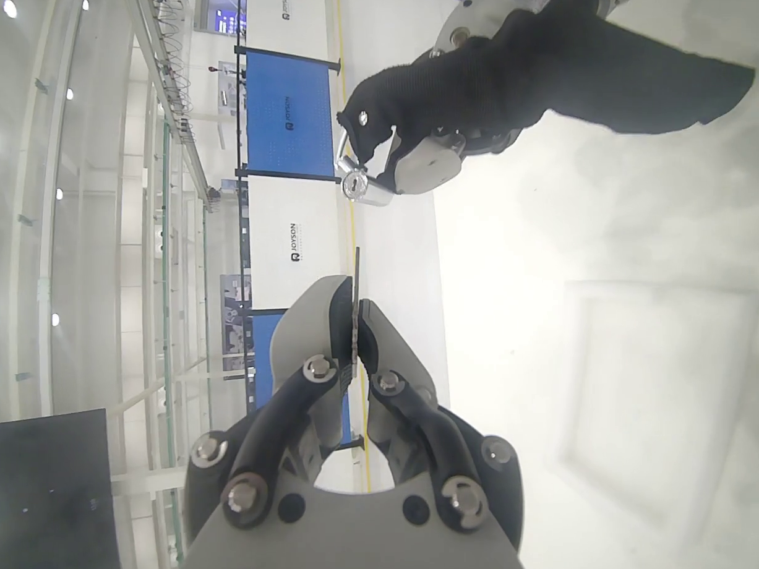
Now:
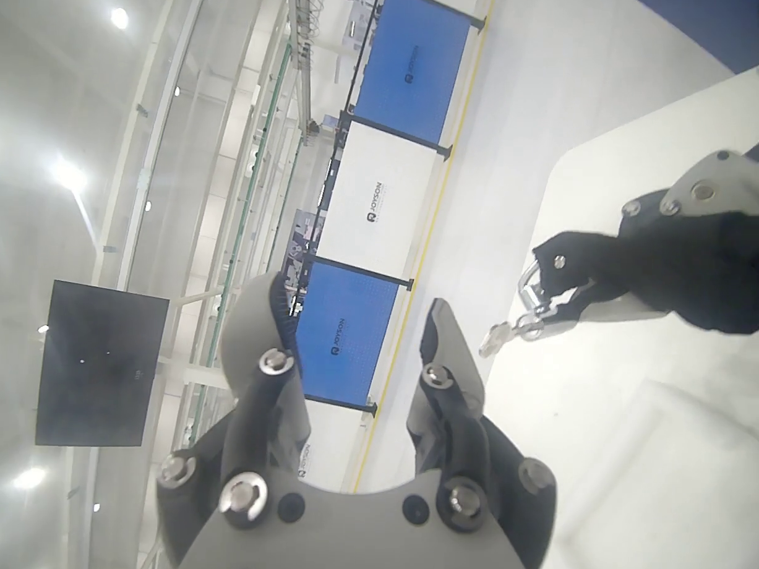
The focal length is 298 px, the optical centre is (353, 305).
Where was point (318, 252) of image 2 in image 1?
[253, 308]
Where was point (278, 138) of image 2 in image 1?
[180, 213]
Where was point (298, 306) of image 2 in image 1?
[251, 370]
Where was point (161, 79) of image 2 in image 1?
[39, 185]
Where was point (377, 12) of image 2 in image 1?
[242, 77]
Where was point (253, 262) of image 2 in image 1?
[189, 342]
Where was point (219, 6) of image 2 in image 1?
[84, 104]
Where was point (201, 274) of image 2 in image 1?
[135, 372]
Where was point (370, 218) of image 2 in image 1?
[294, 258]
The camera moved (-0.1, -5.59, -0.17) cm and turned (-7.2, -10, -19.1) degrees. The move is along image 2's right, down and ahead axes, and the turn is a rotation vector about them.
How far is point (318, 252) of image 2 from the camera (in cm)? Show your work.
Same point in image 1: (253, 308)
Lens distortion: small
With the camera's turn undone = (253, 308) rotated by (7.2, 10, 19.1) degrees = (317, 248)
Shift in y = 248 − 252 = -4 px, too small to triangulate
Estimated depth ≈ 314.8 cm
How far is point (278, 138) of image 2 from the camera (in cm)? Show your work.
Same point in image 1: (180, 213)
Lens distortion: small
With the camera's turn undone = (180, 213) rotated by (7.2, 10, 19.1) degrees = (279, 136)
Shift in y = 136 − 138 = -2 px, too small to triangulate
Estimated depth ≈ 473.1 cm
